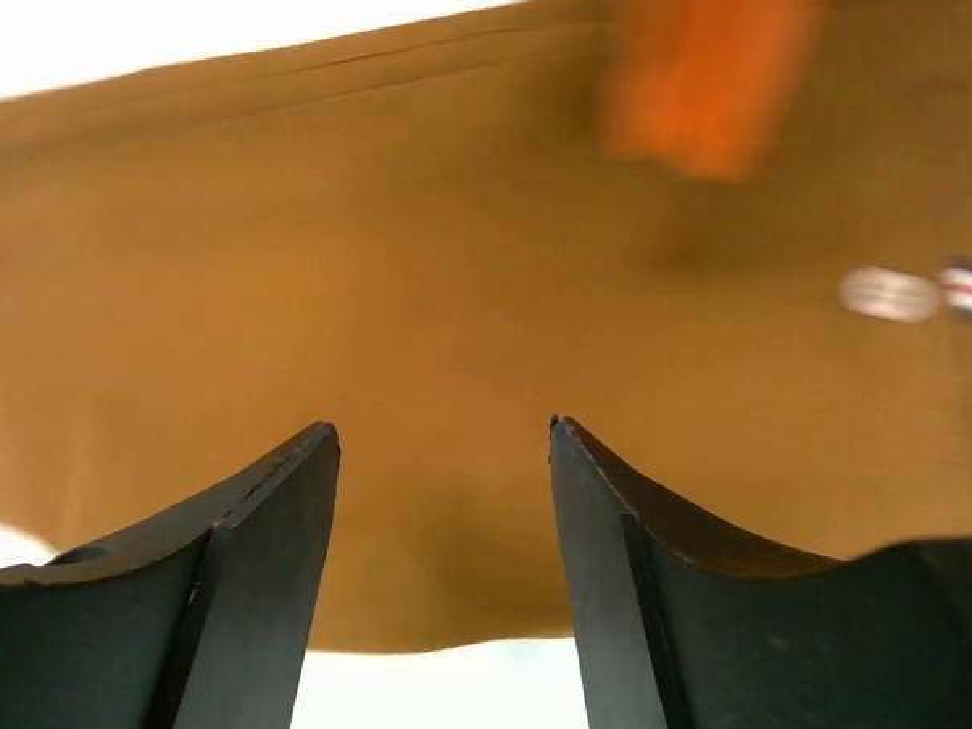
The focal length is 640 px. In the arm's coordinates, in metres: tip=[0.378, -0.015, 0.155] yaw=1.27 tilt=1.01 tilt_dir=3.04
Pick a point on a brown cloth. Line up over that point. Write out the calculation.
Brown cloth: at (431, 252)
Where the gripper would land: (546, 427)
Offset right in the picture ≈ -0.050 m
Offset up in the picture ≈ 0.079 m
Picture right, in the arm's axes = (cos(yaw), sin(yaw)) = (cos(1.27), sin(1.27)) = (0.296, 0.955)
Picture up, in the arm's axes = (-sin(yaw), cos(yaw)) = (-0.955, 0.296)
Move = offset right × picture right + offset up × picture up = -0.050 × (0.296, 0.955) + 0.079 × (-0.955, 0.296) = (-0.090, -0.024) m
Target = tip + move = (0.378, -0.015) + (-0.090, -0.024) = (0.288, -0.039) m
Distance to move = √((-0.090)² + (-0.024)²) = 0.093 m
Lined up before moving (within 0.02 m)? 0.093 ≥ 0.02, so no
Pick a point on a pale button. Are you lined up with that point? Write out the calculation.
Pale button: at (892, 291)
Where the gripper would land: (546, 427)
Offset right in the picture ≈ 0.126 m
Offset up in the picture ≈ 0.046 m
Picture right, in the arm's axes = (cos(yaw), sin(yaw)) = (cos(1.27), sin(1.27)) = (0.296, 0.955)
Picture up, in the arm's axes = (-sin(yaw), cos(yaw)) = (-0.955, 0.296)
Move = offset right × picture right + offset up × picture up = 0.126 × (0.296, 0.955) + 0.046 × (-0.955, 0.296) = (-0.007, 0.134) m
Target = tip + move = (0.378, -0.015) + (-0.007, 0.134) = (0.371, 0.119) m
Distance to move = √((-0.007)² + 0.134²) = 0.134 m
Lined up (within 0.02 m)? 0.134 ≥ 0.02, so no
